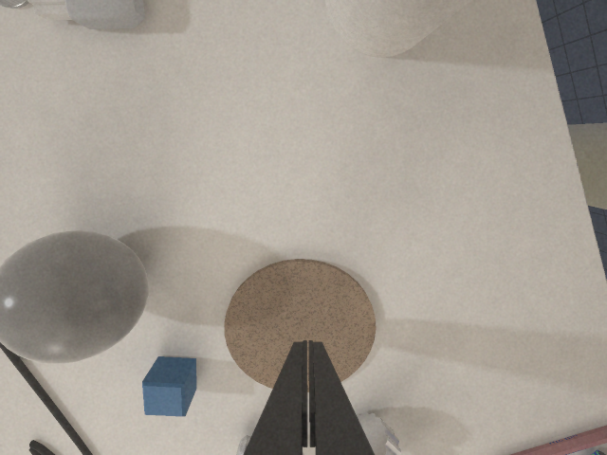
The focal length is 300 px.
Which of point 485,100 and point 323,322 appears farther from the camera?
point 323,322

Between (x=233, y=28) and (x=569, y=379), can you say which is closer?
(x=233, y=28)

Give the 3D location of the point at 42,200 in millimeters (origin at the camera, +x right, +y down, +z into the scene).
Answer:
(-131, -14, 152)

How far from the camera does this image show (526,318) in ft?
0.579

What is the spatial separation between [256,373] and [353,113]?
154 millimetres

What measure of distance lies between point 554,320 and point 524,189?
0.085m

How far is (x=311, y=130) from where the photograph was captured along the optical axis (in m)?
0.145

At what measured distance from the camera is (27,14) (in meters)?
0.129

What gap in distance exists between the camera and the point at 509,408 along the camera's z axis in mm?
195

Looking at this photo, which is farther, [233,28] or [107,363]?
[107,363]

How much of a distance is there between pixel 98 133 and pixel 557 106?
0.218 meters

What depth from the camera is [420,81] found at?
14.0 centimetres

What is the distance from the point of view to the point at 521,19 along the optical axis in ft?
0.437

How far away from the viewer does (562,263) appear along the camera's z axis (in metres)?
0.167

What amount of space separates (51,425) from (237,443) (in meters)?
0.117

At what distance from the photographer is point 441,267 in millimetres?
166

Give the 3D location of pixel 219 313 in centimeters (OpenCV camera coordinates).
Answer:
(-4.8, 4.9, 17.1)
